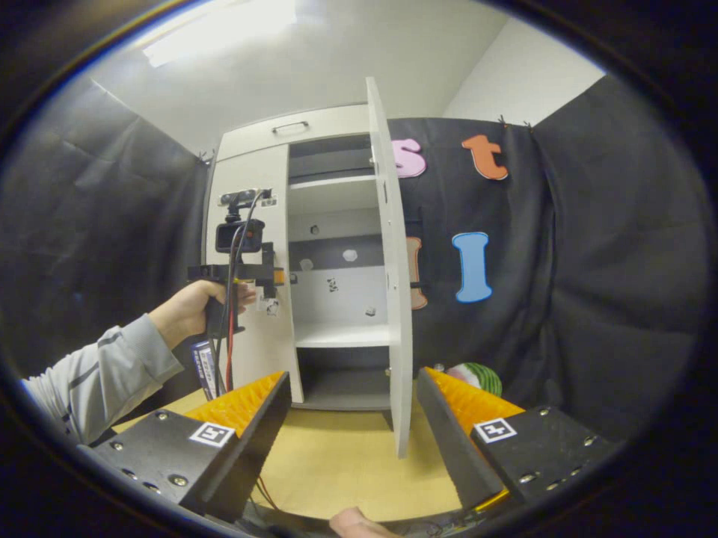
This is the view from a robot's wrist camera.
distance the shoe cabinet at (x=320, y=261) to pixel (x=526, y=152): 44in
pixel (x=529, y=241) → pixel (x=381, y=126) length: 34in
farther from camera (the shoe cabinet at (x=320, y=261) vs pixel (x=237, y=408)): The shoe cabinet at (x=320, y=261)
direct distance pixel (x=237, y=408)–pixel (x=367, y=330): 24in
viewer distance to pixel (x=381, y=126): 13in
